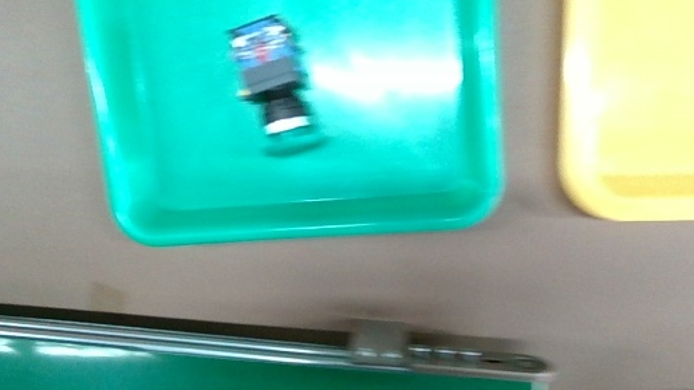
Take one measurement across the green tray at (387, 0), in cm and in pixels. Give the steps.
Actual span ≈ 25.1 cm
Edges: (90, 82), (496, 67)
Span in the image = √((496 − 90)² + (82 − 67)²) = 406 px
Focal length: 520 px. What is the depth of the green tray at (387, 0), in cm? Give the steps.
Depth = focal length × actual span / span in the image = 520 × 25.1 / 406 = 32.1 cm
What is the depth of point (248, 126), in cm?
34.7
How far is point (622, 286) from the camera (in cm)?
33.8
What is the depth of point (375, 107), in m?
0.33
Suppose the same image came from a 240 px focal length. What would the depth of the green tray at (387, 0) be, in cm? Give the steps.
Depth = focal length × actual span / span in the image = 240 × 25.1 / 406 = 14.8 cm
